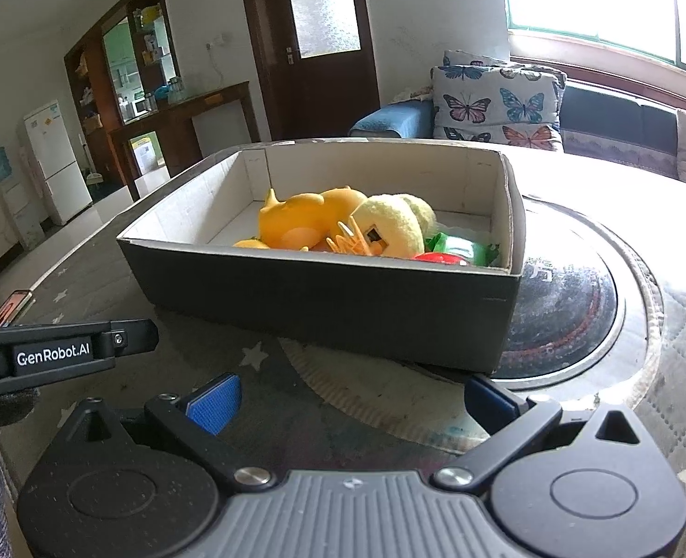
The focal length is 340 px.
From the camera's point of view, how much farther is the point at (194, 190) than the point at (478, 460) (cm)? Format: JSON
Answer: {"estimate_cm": 23.6}
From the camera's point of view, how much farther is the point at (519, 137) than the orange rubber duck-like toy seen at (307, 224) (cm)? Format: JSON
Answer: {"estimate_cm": 102.6}
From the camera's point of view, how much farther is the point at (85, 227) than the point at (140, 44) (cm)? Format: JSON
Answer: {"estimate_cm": 50.1}
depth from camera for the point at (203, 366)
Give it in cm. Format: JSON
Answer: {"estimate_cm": 20.5}
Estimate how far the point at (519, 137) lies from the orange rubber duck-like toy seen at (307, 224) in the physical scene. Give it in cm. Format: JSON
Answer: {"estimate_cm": 142.8}
